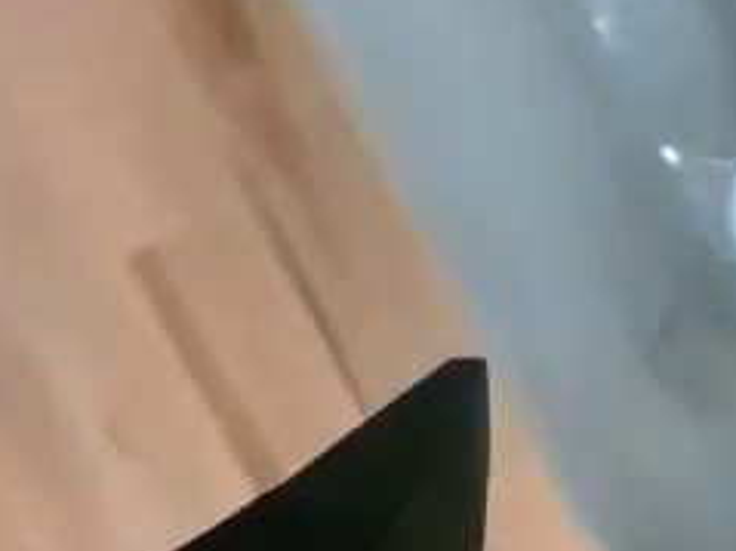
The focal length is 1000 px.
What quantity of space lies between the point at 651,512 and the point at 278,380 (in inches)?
5.22

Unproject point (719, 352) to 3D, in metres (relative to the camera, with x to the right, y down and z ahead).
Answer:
(0.076, 0.017, 0.209)

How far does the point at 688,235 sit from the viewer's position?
0.698ft

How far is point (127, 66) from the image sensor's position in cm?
26.6

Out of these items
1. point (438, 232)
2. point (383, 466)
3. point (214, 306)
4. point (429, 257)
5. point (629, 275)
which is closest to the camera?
point (383, 466)

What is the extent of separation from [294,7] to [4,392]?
0.151 meters

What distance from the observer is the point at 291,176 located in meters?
0.256

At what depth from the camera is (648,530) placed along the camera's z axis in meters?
0.162

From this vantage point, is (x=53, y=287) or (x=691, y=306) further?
(x=53, y=287)

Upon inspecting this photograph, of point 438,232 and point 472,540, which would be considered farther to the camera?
point 438,232

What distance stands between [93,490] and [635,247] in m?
0.184

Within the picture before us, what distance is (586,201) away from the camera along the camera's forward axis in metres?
0.202

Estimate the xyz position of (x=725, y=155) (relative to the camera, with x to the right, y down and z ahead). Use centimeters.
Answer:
(7.6, -2.6, 20.4)

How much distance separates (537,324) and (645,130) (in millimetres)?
67

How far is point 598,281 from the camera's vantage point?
191mm

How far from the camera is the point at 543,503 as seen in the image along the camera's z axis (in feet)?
0.830

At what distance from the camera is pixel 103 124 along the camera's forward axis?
276 mm

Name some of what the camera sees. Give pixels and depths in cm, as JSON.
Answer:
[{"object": "pale bin", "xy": [395, 56], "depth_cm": 16.2}]
